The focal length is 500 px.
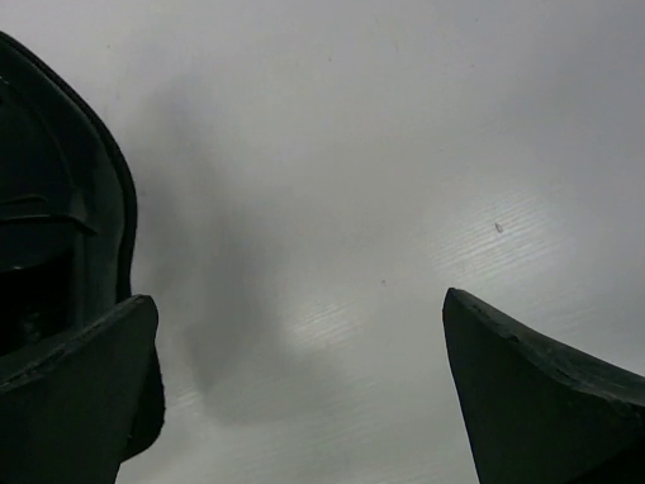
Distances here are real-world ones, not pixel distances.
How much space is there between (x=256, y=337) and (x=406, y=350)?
0.116 meters

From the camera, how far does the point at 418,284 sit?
0.366 meters

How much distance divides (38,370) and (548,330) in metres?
0.323

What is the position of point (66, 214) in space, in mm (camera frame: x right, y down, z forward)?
(-136, -15, 263)

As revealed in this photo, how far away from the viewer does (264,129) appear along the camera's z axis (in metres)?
0.422

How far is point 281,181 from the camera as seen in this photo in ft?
1.343

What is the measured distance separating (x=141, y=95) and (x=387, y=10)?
235mm

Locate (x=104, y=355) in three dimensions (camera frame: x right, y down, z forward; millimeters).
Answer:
(-50, 26, 113)

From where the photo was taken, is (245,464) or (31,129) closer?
(31,129)

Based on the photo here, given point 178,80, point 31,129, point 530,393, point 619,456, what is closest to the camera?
point 619,456

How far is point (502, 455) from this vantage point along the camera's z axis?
4.14 inches

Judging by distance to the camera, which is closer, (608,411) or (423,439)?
(608,411)

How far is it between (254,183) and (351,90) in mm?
110

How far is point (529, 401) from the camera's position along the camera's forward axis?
92 mm

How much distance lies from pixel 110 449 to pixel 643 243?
1.120ft

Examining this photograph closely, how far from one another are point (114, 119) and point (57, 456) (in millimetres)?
432

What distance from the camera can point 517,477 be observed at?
0.097 metres

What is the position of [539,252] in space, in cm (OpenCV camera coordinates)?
(15.0, 0.7, 34.7)

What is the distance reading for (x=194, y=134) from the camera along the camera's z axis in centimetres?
44.0

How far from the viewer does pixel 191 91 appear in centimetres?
44.9

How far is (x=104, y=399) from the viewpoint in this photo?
0.113 meters

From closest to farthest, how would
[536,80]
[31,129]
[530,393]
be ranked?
[530,393] < [31,129] < [536,80]

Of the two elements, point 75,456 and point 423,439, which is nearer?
point 75,456
